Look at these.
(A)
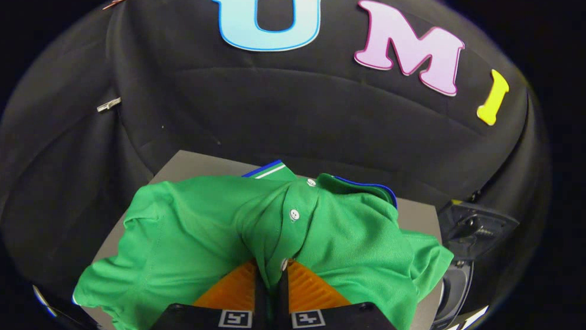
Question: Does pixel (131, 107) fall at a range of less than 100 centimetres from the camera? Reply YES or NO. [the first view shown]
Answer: YES

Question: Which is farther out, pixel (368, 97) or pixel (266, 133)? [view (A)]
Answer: That's pixel (266, 133).

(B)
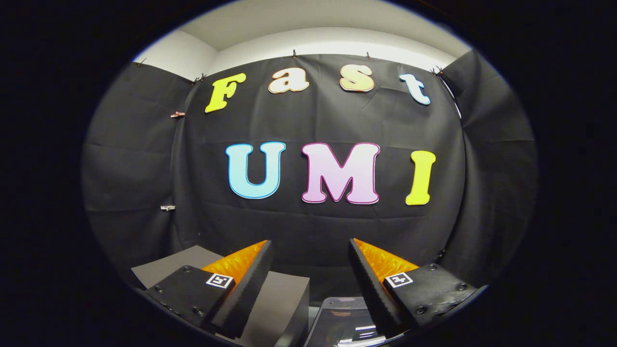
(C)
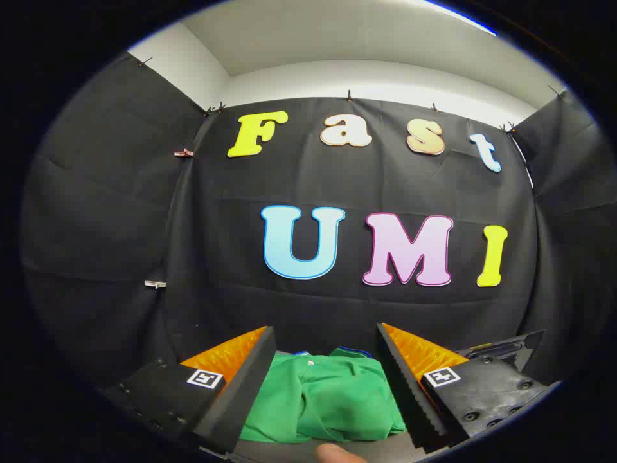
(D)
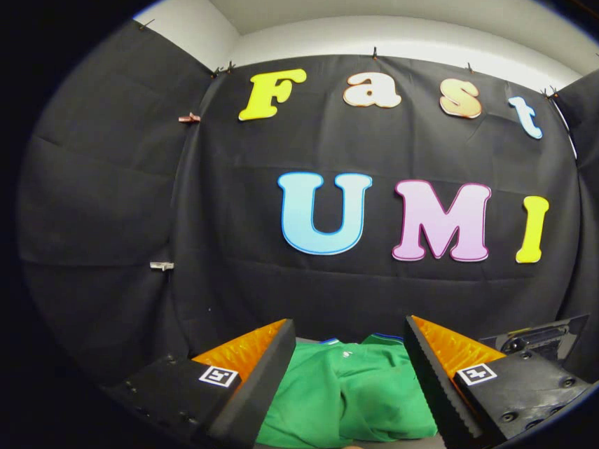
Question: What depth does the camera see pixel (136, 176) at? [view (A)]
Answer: Looks like 73.2 centimetres.

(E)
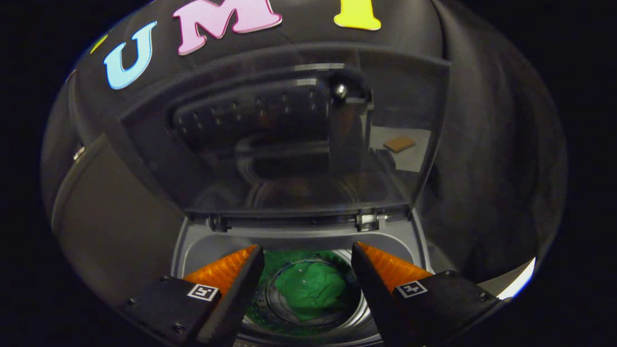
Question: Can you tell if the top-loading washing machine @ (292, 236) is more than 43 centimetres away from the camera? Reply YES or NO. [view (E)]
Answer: NO

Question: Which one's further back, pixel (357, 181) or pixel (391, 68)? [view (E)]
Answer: Pixel (357, 181) lies farther out.

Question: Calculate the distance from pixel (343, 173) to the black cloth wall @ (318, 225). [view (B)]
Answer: ~32.2 centimetres

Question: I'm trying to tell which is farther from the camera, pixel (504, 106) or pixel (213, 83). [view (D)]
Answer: Pixel (213, 83) is the more distant one.

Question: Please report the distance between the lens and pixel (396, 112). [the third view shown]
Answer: I'd estimate 85.3 centimetres.

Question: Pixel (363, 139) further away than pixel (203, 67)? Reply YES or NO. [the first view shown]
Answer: YES

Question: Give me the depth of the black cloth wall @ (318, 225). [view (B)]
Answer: 74.0 centimetres or so.

